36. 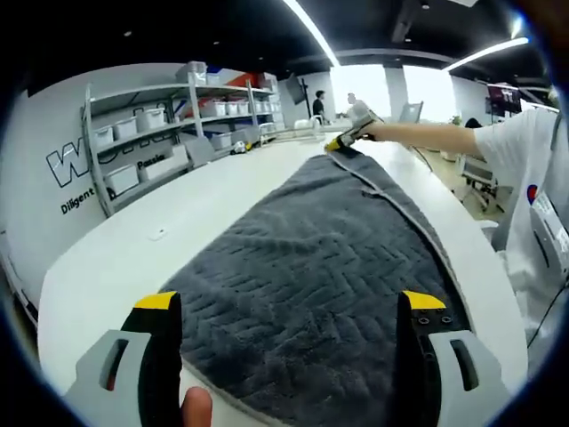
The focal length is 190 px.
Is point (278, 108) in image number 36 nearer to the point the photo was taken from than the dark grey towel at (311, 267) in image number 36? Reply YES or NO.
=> NO
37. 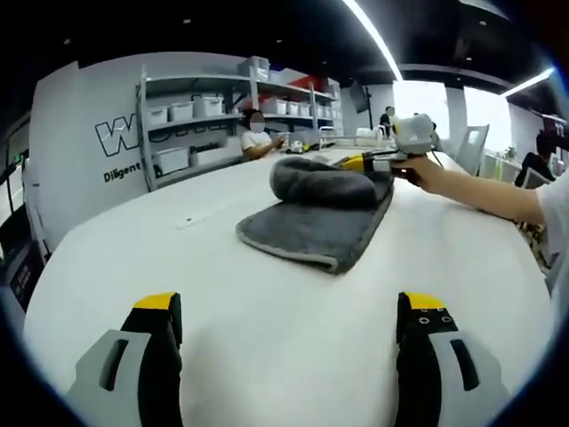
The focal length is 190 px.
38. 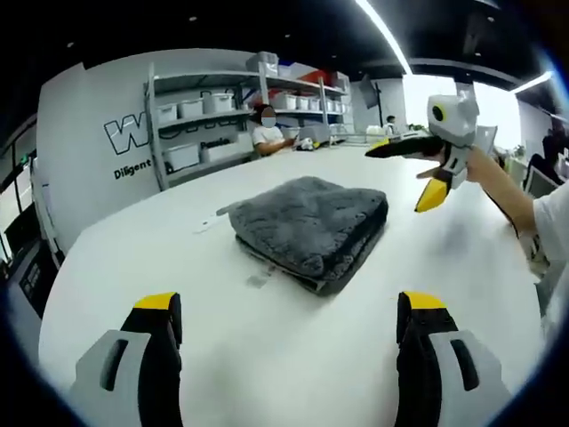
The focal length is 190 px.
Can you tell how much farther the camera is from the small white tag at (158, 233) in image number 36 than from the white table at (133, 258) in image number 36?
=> 8 cm
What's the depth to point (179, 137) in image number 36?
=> 246 cm
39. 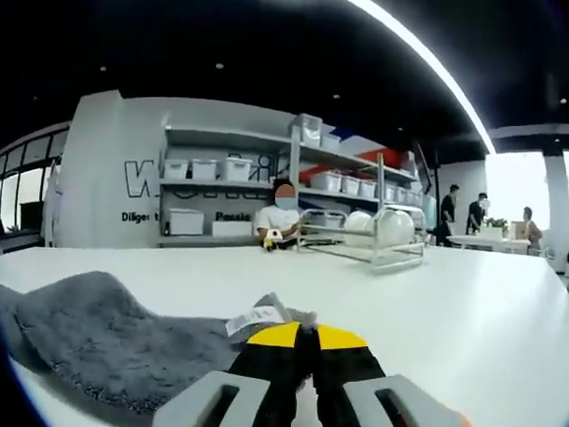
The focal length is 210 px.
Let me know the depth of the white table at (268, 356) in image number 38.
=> 12 cm
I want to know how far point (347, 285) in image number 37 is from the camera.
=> 15 cm
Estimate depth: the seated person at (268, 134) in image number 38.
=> 204 cm
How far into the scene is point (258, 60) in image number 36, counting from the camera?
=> 355 cm
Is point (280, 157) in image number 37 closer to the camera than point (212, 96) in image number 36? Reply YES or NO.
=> YES
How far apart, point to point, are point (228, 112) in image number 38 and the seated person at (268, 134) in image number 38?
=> 56 cm
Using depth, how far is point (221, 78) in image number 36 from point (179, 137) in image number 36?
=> 198 cm
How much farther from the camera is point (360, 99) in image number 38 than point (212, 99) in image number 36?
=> 184 cm
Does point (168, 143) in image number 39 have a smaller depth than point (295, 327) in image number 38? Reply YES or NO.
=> NO
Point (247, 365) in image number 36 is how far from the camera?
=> 10 cm
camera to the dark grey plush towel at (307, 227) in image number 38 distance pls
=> 21 cm
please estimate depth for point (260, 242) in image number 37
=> 22 cm
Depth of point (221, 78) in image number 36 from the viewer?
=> 322 cm
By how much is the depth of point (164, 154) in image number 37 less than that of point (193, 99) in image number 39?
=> 73 cm
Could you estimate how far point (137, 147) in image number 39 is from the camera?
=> 210 cm
